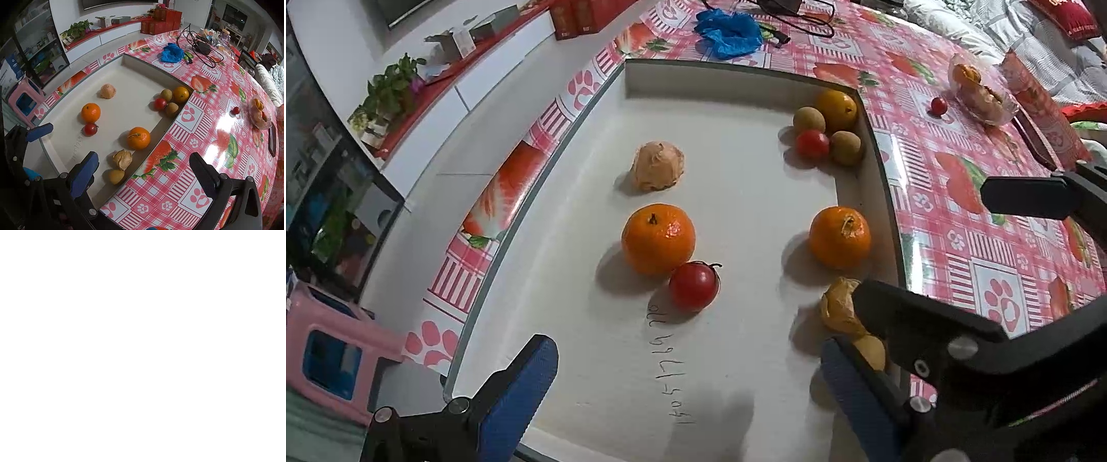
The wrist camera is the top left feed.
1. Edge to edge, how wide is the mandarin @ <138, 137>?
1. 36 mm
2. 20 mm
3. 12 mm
1
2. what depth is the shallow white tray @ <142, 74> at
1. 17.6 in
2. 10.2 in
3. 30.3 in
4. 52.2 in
2
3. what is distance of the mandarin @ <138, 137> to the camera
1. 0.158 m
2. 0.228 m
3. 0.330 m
1
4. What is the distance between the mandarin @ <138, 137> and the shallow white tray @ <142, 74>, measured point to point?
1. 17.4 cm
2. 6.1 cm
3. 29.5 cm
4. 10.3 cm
1
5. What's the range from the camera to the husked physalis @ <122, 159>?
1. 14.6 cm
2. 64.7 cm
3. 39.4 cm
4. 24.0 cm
1
